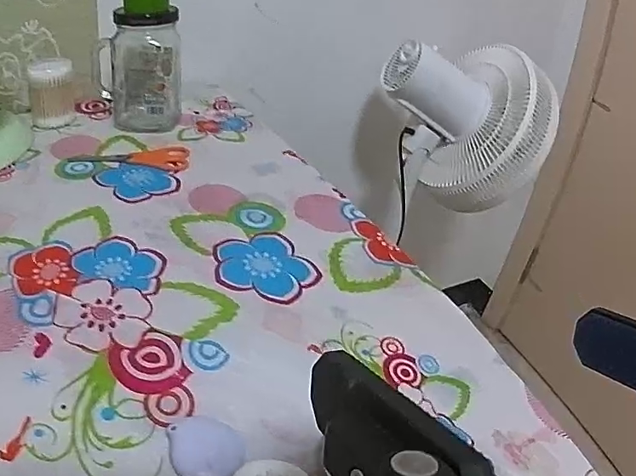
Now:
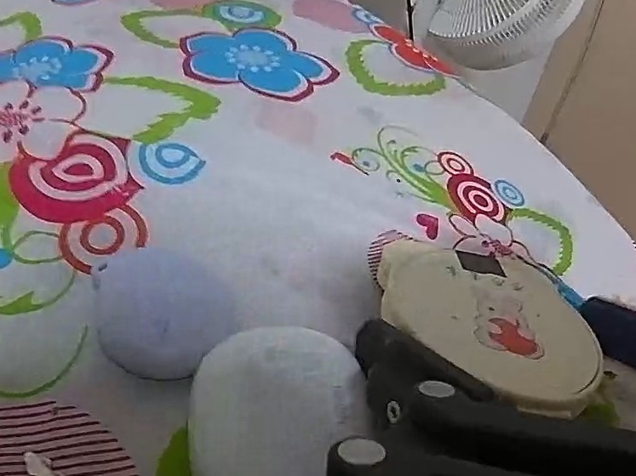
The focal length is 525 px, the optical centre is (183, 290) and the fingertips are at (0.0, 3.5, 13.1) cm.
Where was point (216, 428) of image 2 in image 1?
out of view
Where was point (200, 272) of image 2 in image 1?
[228, 430]
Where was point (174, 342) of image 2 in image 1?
[214, 469]
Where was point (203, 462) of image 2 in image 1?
out of view
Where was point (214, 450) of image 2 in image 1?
out of view
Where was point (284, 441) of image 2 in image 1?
out of view
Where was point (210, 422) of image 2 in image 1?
out of view
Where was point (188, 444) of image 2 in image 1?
out of view
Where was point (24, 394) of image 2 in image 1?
out of view
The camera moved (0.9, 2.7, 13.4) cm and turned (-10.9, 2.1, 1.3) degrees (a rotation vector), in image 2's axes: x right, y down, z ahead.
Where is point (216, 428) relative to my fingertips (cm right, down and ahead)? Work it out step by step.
In image 1: out of view, so can't triangulate
Depth by eye ≈ 11.5 cm
Right of the camera = (x - centre x) * depth / focal length = (216 - 183) * 11.5 / 525 = 0.7 cm
Down from the camera = (y - centre y) * depth / focal length = (428 - 290) * 11.5 / 525 = 3.0 cm
From the fingertips = (right, down, depth) - fingertips = (0.7, 3.0, 11.5) - (0.0, 3.5, 13.1) = (0.7, -0.5, -1.6) cm
If I closed now, would that point be between the fingertips? yes
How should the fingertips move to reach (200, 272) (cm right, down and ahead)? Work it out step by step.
In image 1: (228, 430)
Lens distortion: too large to triangulate
Depth by eye ≈ 15.7 cm
Right of the camera = (x - centre x) * depth / focal length = (200 - 183) * 15.7 / 525 = 0.5 cm
Down from the camera = (y - centre y) * depth / focal length = (272 - 290) * 15.7 / 525 = -0.5 cm
From the fingertips = (right, down, depth) - fingertips = (0.5, -0.5, 15.7) - (0.0, 3.5, 13.1) = (0.5, -4.0, 2.6) cm
If I closed now, would that point be between the fingertips? no
